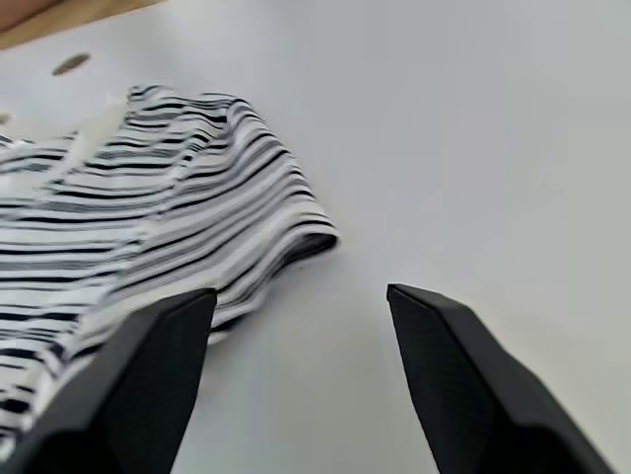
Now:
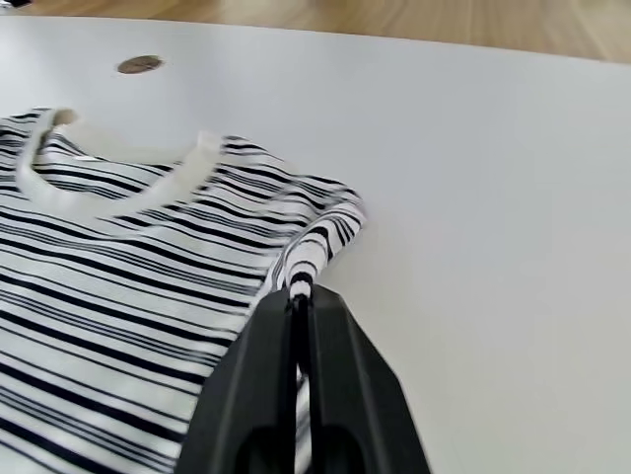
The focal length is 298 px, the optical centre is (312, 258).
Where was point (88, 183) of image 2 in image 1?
[21, 163]
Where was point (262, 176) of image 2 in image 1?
[163, 108]
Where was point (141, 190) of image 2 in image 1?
[62, 156]
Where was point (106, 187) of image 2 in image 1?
[35, 161]
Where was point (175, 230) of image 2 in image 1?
[91, 174]
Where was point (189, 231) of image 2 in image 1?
[102, 172]
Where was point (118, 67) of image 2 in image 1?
[53, 71]
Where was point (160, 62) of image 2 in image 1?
[85, 59]
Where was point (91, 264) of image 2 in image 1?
[28, 220]
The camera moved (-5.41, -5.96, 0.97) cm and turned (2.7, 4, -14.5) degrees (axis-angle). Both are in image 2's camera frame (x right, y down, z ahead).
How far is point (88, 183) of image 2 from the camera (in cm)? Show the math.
Match in image 1: (21, 163)
Lens distortion: small
Corrected for the turn = (21, 163) rotated by (-2.7, -4, 14.5) degrees = (18, 96)
Disparity in y = 96 − 183 = -87 px
Pixels from centre = 96 − 258 = -162 px
Depth = (focal length × move down − pixels from centre × move ahead) / disparity = (298 × (-5.96) − (-162) × 0.97) / (-87) = (-1776.08 − (-157.14)) / (-87) = -1618.94 / (-87) = 18.6 cm
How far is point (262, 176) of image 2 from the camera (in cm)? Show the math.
Match in image 1: (163, 108)
Lens distortion: small
Corrected for the turn = (163, 108) rotated by (-2.7, -4, 14.5) degrees = (182, 85)
Disparity in y = 85 − 176 = -91 px
Pixels from centre = 85 − 258 = -173 px
Depth = (focal length × move down − pixels from centre × move ahead) / disparity = (298 × (-5.96) − (-173) × 0.97) / (-91) = (-1776.08 − (-167.81)) / (-91) = -1608.27 / (-91) = 17.7 cm
